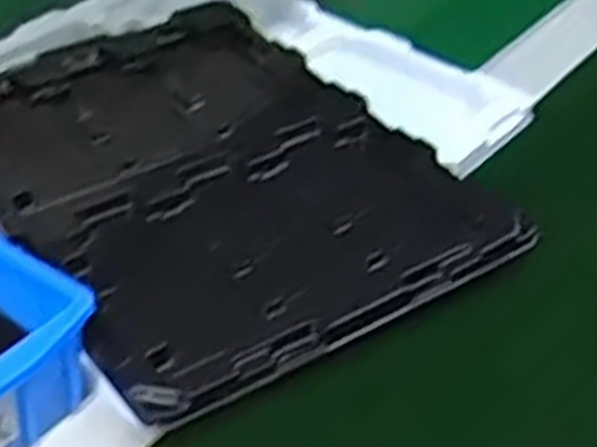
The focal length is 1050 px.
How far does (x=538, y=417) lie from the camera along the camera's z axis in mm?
561

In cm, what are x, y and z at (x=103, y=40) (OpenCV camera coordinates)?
(-11.8, -11.1, 63.9)

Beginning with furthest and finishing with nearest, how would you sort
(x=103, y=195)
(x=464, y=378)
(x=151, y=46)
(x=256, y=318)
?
(x=151, y=46) > (x=464, y=378) > (x=103, y=195) > (x=256, y=318)

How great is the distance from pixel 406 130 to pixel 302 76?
77 millimetres

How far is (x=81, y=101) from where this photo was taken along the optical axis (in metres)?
0.60

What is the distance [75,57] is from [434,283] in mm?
274

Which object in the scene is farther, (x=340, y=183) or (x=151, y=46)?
(x=151, y=46)

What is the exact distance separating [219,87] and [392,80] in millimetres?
101

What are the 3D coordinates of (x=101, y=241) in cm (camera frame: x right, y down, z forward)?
(-9.2, 0.8, 49.1)

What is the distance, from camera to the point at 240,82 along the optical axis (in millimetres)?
616

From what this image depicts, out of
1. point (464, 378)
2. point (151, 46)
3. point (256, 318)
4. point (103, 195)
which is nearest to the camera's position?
point (256, 318)

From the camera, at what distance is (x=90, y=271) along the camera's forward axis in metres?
0.48

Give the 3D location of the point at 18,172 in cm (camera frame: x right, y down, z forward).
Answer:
(-14.1, -2.6, 52.8)

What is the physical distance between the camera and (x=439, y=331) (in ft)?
1.90

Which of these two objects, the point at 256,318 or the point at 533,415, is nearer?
the point at 256,318

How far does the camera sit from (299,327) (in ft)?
1.50

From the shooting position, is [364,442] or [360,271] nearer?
[360,271]

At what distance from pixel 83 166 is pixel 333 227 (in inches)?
5.22

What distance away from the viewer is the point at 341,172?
55.2 centimetres

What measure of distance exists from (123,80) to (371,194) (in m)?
0.17

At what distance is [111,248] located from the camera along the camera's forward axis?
19.22 inches

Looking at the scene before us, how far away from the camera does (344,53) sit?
0.66 metres

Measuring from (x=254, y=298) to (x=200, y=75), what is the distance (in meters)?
0.19
